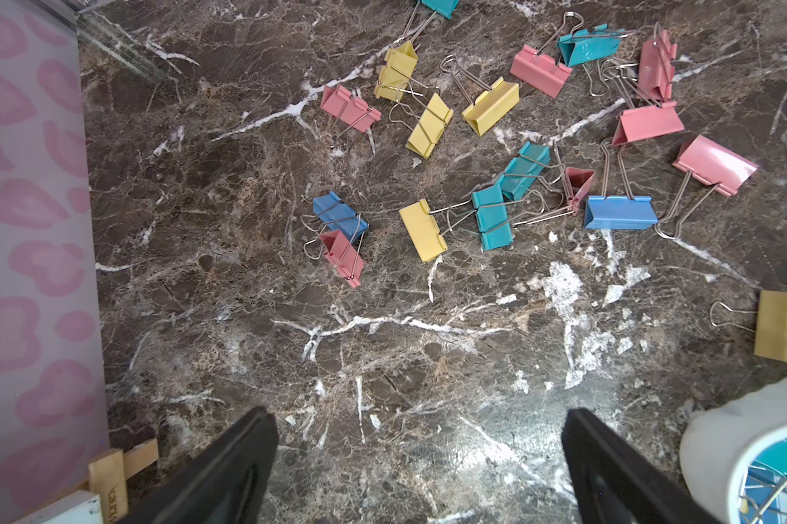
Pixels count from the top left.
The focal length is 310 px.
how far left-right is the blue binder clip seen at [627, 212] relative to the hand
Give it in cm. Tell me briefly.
Looks like 17.7 centimeters to the right.

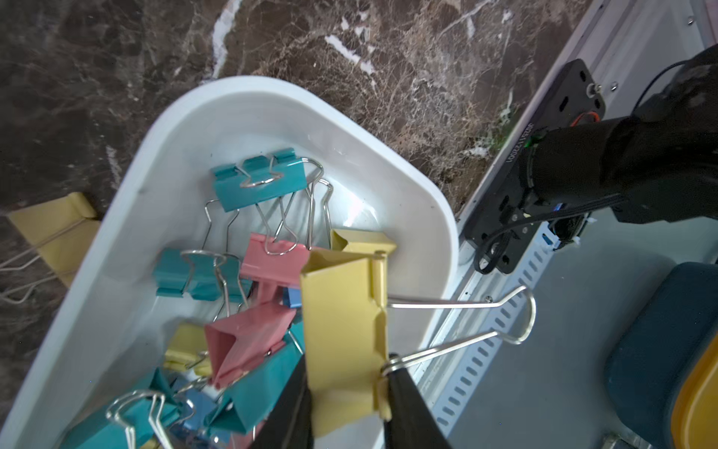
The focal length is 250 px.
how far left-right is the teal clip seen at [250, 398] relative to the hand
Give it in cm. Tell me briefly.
Looks like 4.8 centimeters to the left.

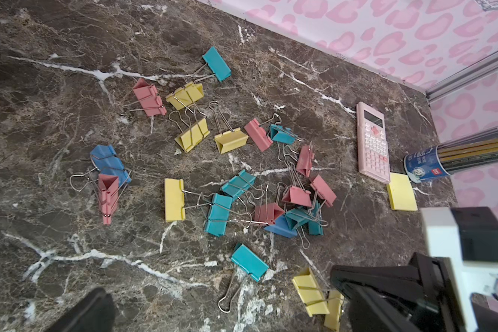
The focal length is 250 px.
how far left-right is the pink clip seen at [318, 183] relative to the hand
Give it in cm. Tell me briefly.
Looks like 15.2 centimeters to the right.

